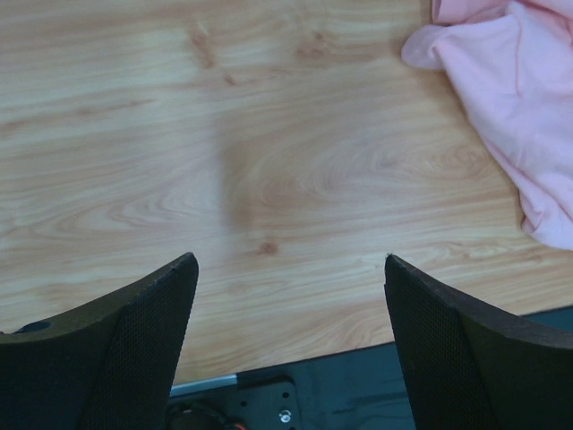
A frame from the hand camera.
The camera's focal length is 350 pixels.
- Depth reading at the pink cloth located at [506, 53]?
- approx. 28 cm
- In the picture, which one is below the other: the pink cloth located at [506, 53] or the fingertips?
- the fingertips
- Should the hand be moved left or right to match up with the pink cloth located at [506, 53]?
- right
